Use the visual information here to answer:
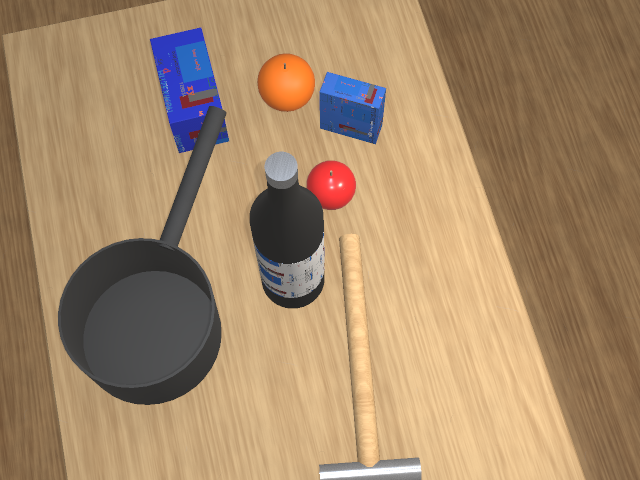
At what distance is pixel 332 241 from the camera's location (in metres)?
1.155

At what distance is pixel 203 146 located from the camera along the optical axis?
3.528 feet

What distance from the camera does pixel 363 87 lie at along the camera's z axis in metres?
1.131

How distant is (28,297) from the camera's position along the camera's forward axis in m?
2.008

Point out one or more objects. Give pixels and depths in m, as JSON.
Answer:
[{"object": "hammer", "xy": [363, 383], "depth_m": 1.063}, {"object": "box", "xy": [351, 107], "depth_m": 1.139}]

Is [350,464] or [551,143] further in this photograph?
[551,143]

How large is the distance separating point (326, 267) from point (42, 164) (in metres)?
0.386

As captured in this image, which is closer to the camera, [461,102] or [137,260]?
[137,260]

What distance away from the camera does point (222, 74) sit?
1.246 metres

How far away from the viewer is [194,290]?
1.129m

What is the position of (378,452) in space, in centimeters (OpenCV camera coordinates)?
(6.4, 23.4, 104.0)

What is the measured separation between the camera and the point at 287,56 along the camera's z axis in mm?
1182

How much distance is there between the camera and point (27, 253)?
6.711 feet

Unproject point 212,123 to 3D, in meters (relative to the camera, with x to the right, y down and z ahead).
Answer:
(-0.123, -0.133, 1.080)

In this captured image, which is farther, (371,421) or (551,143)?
(551,143)

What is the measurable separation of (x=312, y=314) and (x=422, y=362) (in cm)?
14.1

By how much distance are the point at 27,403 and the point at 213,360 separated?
3.202 feet

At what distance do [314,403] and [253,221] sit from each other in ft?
0.816
